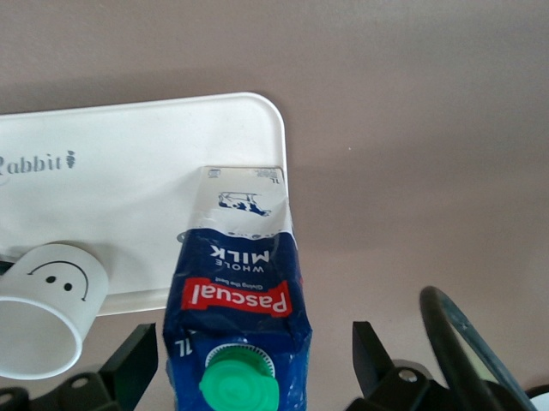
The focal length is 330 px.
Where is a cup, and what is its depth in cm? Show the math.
Location: (43, 325)
Edge pixels: (54, 243), (54, 376)
Size in pixels = 376 - 243 = 133 px
Physical size ≈ 12.1 cm
Depth = focal length * physical size / size in pixels = 330 * 12.1 / 133 = 30.0 cm
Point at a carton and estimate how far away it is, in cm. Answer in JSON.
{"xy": [236, 282], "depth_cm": 17.2}
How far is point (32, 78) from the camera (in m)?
0.269
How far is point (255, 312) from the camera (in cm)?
15.5
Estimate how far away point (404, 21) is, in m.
0.279
